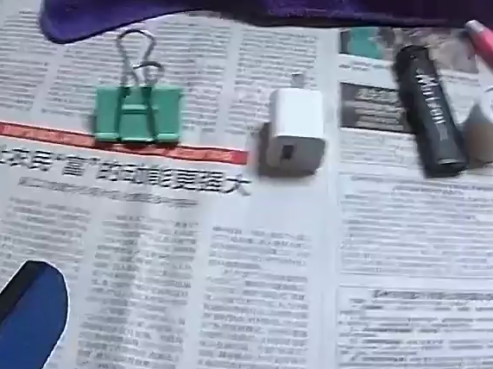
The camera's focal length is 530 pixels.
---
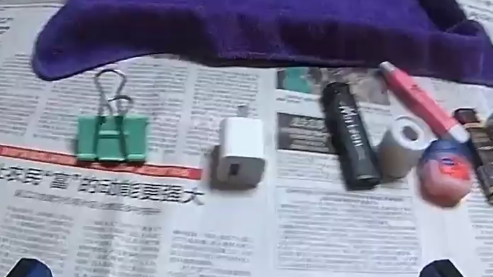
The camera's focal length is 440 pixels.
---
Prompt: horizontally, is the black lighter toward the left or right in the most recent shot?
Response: right

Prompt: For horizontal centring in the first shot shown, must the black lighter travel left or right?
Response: left

